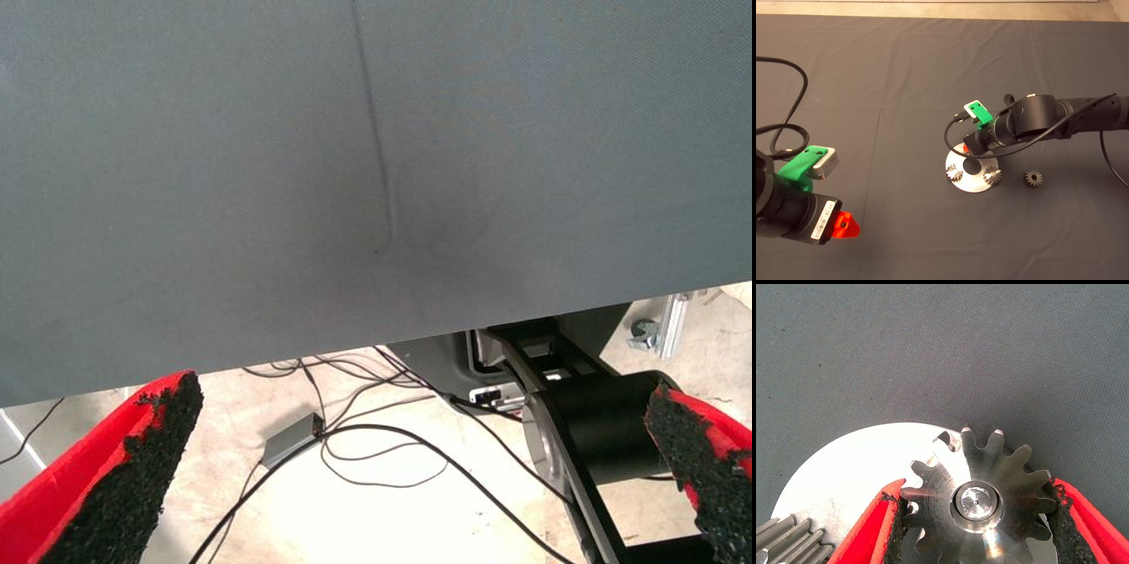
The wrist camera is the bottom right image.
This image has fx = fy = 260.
[INFO] proximity winner the larger gear at (977,505) vs the round steel plate at (849,476): The larger gear.
[INFO] the surface at (852,338) range from camera: 123 millimetres.
[INFO] camera depth of the surface at (1025,334): 116 millimetres.
[INFO] closest to lens, the surface at (1120,334) or the surface at (1069,487): The surface at (1069,487).
[INFO] distance from the round steel plate at (849,476) to the larger gear at (977,505): 69 millimetres.
[INFO] the surface at (850,350) range from camera: 123 millimetres.
[INFO] range to the surface at (981,511): 78 millimetres.
